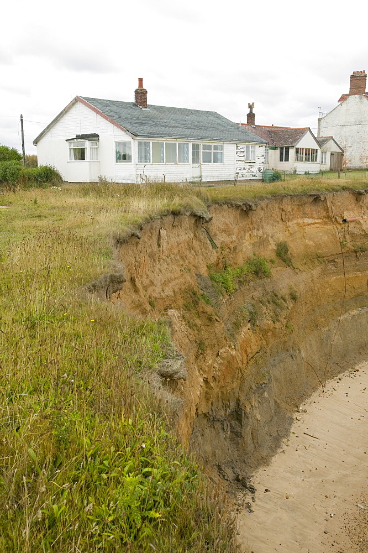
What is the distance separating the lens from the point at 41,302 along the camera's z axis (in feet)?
21.8

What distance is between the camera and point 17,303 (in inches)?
258

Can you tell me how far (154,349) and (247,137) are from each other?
83.9 feet

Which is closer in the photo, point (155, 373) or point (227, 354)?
point (155, 373)

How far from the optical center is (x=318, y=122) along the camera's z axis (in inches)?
1828

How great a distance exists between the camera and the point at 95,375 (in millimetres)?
4891

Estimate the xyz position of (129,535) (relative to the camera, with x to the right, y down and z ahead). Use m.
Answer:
(-0.39, 1.87, 3.33)

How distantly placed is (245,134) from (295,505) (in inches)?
953

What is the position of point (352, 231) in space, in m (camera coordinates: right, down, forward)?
(7.75, -2.04, 21.19)

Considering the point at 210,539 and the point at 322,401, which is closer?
the point at 210,539

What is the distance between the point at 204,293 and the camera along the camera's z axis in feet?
45.1

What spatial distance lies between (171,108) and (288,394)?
67.7ft

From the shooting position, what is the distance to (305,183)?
71.2ft

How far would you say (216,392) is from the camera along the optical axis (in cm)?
1216

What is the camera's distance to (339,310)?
19109mm

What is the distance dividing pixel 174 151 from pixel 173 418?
21472mm

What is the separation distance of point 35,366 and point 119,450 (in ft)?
4.75

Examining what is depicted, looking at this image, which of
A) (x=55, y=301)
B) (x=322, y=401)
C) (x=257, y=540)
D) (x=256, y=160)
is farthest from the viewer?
(x=256, y=160)

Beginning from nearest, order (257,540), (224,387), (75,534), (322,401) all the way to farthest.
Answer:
(75,534), (257,540), (224,387), (322,401)

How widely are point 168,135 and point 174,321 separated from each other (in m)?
15.1

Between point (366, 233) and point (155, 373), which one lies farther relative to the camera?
point (366, 233)

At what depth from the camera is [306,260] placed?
62.7 ft

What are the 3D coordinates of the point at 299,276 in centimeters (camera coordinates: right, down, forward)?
(455, 1, 1814)
